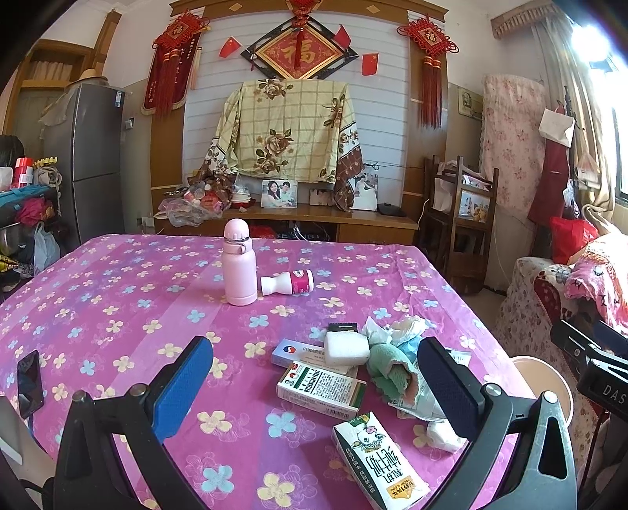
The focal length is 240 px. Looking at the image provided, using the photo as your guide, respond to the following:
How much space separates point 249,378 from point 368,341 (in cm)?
17.7

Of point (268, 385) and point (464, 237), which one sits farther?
point (464, 237)

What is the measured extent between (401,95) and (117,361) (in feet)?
6.916

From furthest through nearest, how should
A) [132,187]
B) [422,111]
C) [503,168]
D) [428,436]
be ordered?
[132,187] → [422,111] → [503,168] → [428,436]

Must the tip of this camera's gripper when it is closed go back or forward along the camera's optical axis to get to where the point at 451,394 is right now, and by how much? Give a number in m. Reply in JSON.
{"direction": "back", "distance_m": 0.059}

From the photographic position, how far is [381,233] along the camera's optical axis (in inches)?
60.71

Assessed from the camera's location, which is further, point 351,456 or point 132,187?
point 132,187

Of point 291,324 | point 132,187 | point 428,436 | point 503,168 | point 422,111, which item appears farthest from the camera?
point 132,187

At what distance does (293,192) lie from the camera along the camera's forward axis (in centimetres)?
162.6

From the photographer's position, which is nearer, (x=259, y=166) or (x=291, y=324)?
(x=291, y=324)

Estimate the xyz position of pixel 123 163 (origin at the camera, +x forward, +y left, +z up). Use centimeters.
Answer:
(151.5, 172.7, 95.9)

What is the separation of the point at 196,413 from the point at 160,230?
6.134 ft

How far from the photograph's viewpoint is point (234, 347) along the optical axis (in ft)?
1.172

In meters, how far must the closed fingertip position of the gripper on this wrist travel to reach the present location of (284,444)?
0.184

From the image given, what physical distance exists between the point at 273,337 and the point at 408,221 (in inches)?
56.49

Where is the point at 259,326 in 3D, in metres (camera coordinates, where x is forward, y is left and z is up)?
(0.414, 0.096, -0.102)

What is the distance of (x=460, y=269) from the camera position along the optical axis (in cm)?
136.8

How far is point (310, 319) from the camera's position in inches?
17.43

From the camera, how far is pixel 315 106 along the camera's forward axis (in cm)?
135.9

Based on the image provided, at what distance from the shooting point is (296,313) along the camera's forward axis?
458mm

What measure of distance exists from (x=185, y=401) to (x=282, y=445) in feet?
0.664

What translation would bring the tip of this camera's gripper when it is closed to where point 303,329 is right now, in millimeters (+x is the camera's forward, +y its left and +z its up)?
(284, 18, -70)

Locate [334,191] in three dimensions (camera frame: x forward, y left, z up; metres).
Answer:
(1.516, -0.136, 0.509)

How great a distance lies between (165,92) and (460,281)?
263.6 centimetres

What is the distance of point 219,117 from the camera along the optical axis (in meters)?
1.454

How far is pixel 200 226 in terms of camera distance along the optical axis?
1.435 m

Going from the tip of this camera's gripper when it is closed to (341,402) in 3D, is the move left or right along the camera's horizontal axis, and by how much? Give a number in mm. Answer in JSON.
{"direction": "right", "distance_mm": 32}
